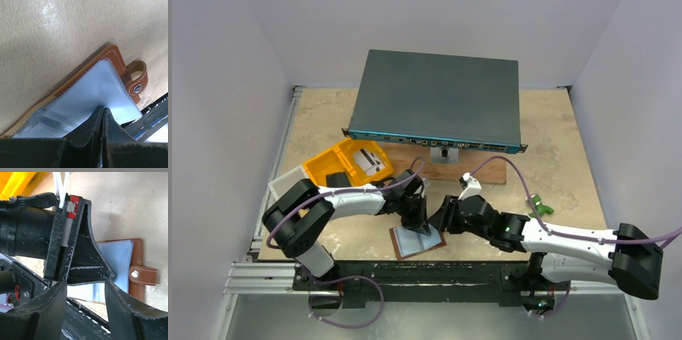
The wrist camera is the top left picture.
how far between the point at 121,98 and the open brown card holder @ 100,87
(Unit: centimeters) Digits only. 3.1
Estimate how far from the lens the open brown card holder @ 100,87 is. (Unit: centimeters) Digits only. 12.9
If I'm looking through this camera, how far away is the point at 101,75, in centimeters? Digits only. 12.2
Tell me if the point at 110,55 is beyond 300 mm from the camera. no
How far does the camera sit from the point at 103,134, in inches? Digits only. 3.2
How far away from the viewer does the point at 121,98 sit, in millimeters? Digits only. 147
